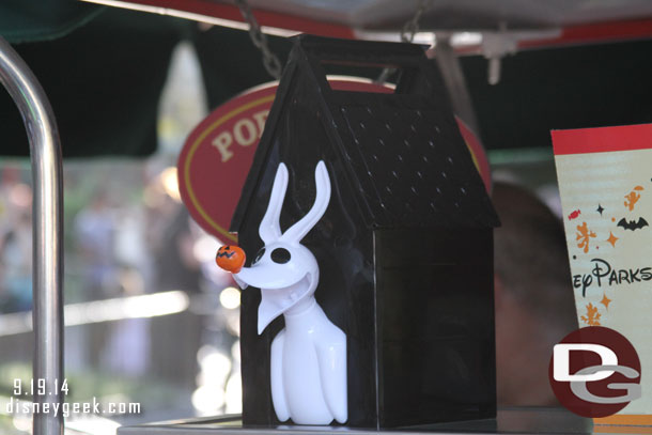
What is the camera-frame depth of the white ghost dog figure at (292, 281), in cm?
284.9
